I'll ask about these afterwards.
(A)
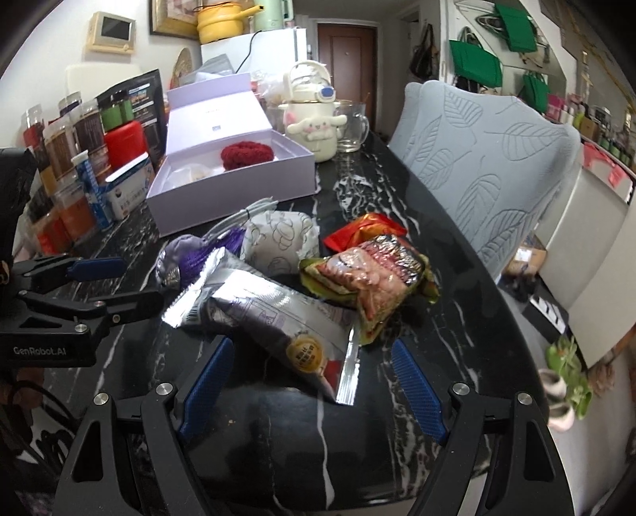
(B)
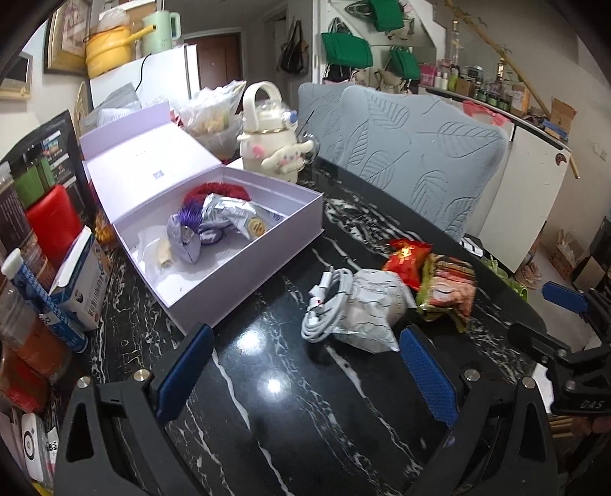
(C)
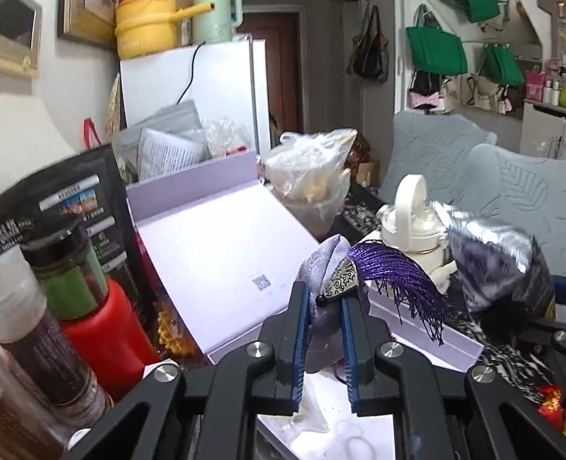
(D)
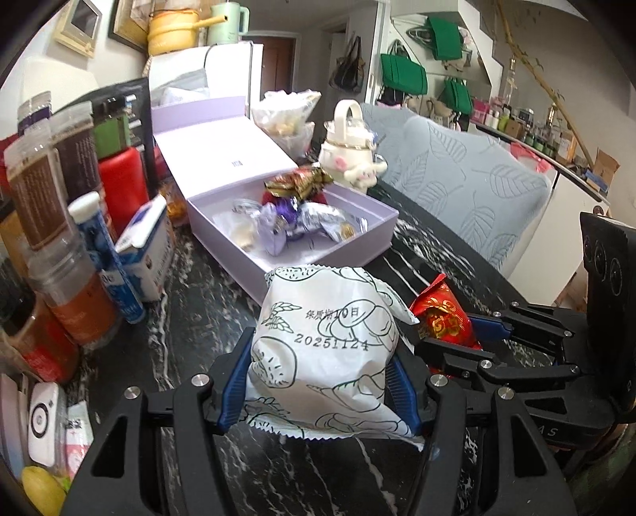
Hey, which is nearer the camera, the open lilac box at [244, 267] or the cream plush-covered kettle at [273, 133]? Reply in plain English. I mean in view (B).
Comparing the open lilac box at [244, 267] and the cream plush-covered kettle at [273, 133], the smaller distance from the camera belongs to the open lilac box.
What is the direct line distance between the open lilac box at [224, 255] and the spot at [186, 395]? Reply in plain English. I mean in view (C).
The open lilac box at [224, 255] and the spot at [186, 395] sit about 33.6 centimetres from each other.
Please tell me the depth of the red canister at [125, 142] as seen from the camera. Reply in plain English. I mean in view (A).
The distance from the camera to the red canister at [125, 142] is 32.2 centimetres.
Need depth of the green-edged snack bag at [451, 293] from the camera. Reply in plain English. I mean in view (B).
By my estimate, the green-edged snack bag at [451, 293] is 19.1 centimetres from the camera.
